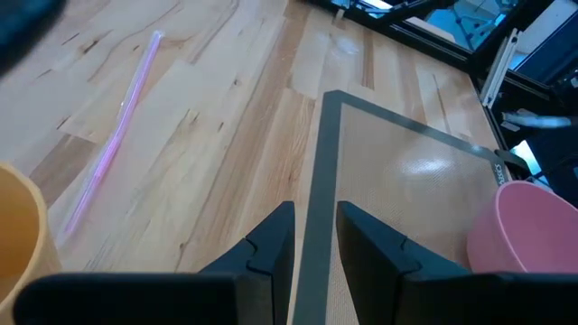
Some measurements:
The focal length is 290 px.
Robot, how far forward along the tool axis is the pink straw @ (114, 143) from your fingertips?
=> Close to 15.1 centimeters.
In tool terms, how much left/right and up/down until the tool tip points at the yellow cup @ (16, 229)?
=> Roughly 15.3 centimeters left and 2.7 centimeters down.
lateral offset of the pink straw @ (114, 143) from the gripper fingers?
=> Maybe 16.7 centimeters left.
Question for the scene: gripper goes 5 centimeters ahead in its facing direction — is the yellow cup @ (16, 229) still beyond it? Reply YES or NO.
=> NO.
